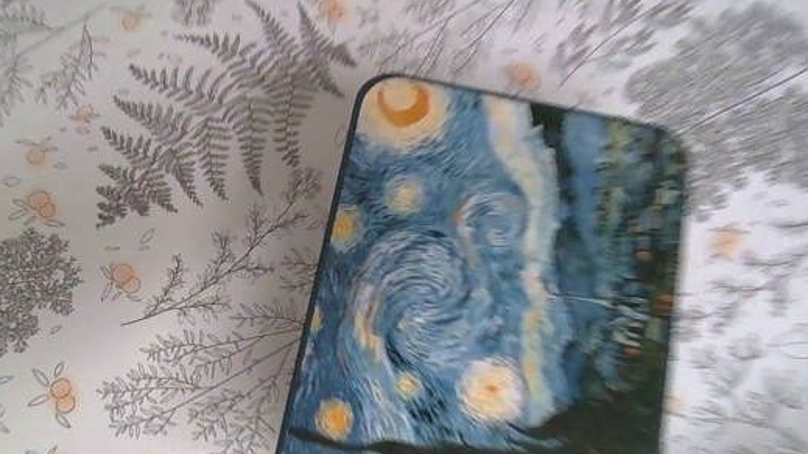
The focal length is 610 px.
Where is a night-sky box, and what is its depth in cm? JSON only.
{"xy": [491, 335], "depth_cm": 21.2}
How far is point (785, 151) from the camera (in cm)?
30.5
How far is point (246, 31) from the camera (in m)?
0.322
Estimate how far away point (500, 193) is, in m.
0.222
